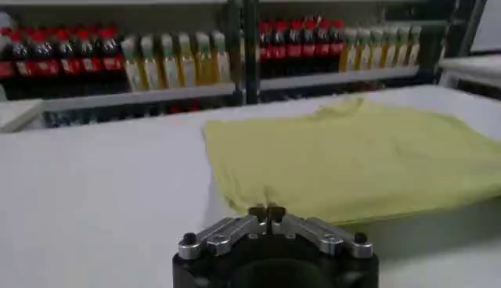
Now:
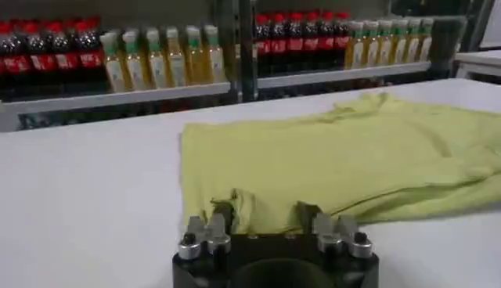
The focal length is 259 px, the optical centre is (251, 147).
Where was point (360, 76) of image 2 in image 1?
[353, 80]
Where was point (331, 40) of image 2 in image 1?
[327, 46]
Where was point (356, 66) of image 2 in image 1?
[350, 71]
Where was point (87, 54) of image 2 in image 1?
[109, 58]
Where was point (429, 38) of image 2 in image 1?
[417, 44]
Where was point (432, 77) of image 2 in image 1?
[420, 81]
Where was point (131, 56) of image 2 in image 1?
[147, 60]
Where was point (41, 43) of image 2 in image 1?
[70, 48]
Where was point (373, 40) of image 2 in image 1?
[366, 46]
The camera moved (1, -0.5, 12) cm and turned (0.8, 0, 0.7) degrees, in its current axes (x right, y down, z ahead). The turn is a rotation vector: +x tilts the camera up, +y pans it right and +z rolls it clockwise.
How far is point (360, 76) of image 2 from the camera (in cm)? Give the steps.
Same point in image 1: (353, 80)
Lens distortion: small
With the camera's turn undone = (353, 80) rotated by (-0.8, 0, -0.7) degrees = (352, 83)
Shift in x = 352 - 360 = -8 px, too small to triangulate
Estimated depth ~ 117.1 cm
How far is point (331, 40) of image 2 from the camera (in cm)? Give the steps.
Same point in image 1: (327, 46)
Lens distortion: small
With the camera's turn undone = (327, 46) rotated by (-0.8, 0, -0.7) degrees = (325, 49)
Shift in y = 49 - 40 = 9 px, too small to triangulate
Estimated depth ~ 108.8 cm
